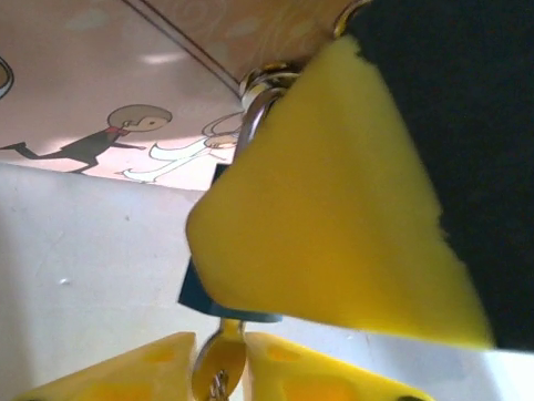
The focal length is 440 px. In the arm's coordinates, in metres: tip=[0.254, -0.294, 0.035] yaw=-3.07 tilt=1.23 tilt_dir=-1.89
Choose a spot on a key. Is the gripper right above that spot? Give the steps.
Key: at (219, 370)
Where the gripper would land: (219, 354)
Offset right in the picture ≈ -0.003 m
Offset up in the picture ≈ -0.005 m
Picture right, in the arm's axes = (cos(yaw), sin(yaw)) = (cos(-3.07), sin(-3.07)) = (-0.997, -0.072)
Picture up, in the arm's axes = (-sin(yaw), cos(yaw)) = (0.072, -0.997)
Move = offset right * picture right + offset up * picture up = -0.003 * (-0.997, -0.072) + (-0.005) * (0.072, -0.997) = (0.003, 0.005) m
Target = tip + move = (0.254, -0.294) + (0.003, 0.005) = (0.257, -0.289) m
Distance to move = sqrt(0.003^2 + 0.005^2) = 0.006 m
Lined up (within 0.02 m)? 0.006 < 0.02, so yes
